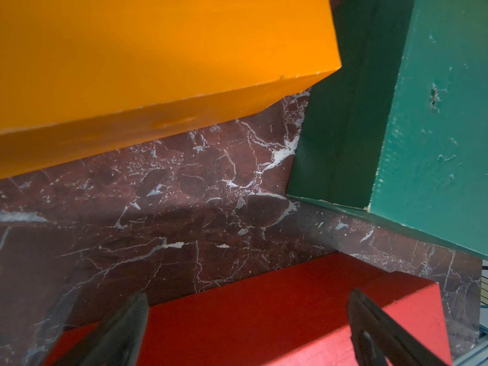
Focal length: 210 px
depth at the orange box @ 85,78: 85 millimeters
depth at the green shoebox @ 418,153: 177 millimeters
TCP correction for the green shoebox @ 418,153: 148 millimeters to the right, then 29 millimeters up
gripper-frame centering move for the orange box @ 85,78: 67 millimeters to the left, then 86 millimeters up
